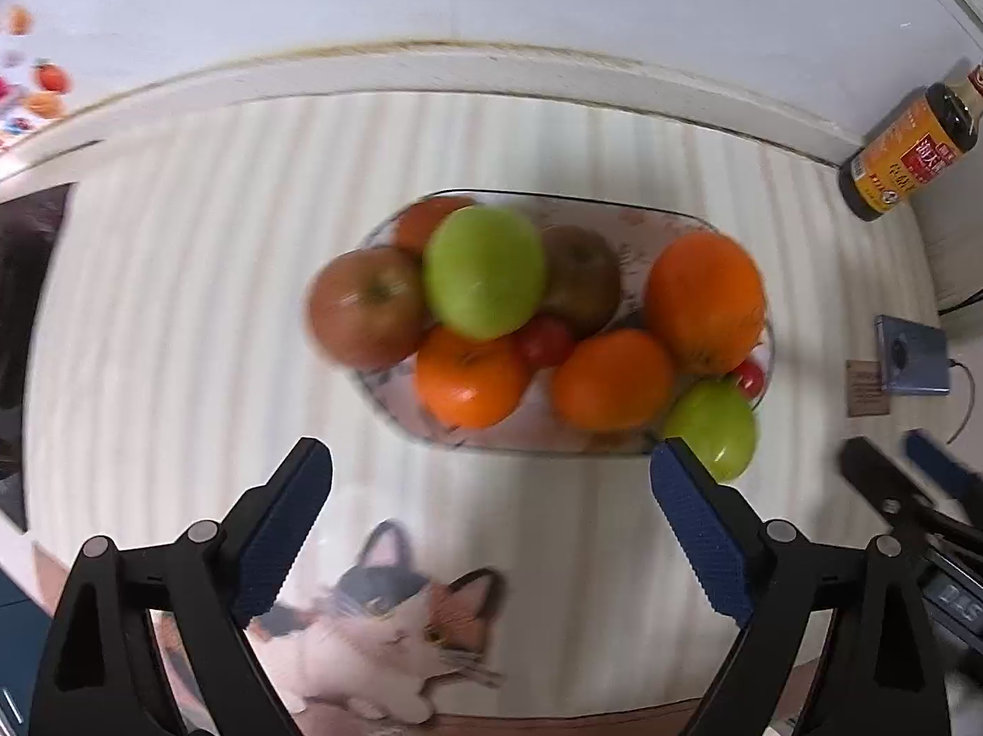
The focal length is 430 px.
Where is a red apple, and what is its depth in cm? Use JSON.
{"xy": [366, 310], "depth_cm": 19.0}
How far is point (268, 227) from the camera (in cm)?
28.9
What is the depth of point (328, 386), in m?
0.262
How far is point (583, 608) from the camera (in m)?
0.229
